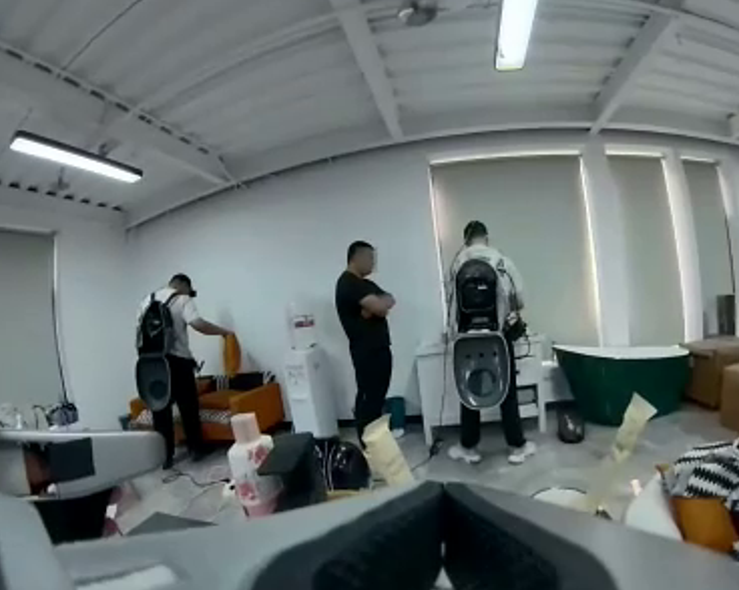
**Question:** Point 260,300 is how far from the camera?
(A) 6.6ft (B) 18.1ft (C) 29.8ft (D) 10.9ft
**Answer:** (D)

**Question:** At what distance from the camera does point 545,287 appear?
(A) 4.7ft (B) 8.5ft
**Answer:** (B)

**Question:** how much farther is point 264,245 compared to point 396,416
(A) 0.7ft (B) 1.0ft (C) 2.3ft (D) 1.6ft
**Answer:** (C)

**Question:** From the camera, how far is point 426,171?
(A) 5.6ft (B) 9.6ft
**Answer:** (B)

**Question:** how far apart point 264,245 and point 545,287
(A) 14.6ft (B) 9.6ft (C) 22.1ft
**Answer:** (B)

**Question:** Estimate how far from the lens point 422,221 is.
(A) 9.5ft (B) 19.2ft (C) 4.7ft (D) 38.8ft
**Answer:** (A)

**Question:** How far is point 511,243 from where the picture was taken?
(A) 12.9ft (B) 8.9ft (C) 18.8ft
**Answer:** (B)

